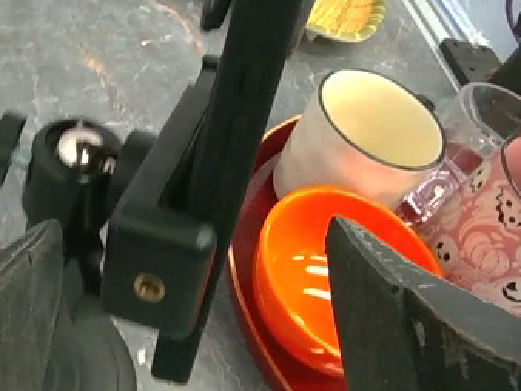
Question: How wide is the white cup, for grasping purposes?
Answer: My estimate is 9.5 cm.

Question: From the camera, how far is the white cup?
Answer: Depth: 38.8 cm.

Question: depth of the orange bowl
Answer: The camera is 34.6 cm from the orange bowl.

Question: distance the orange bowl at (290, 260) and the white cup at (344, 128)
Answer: Best guess: 9.7 cm.

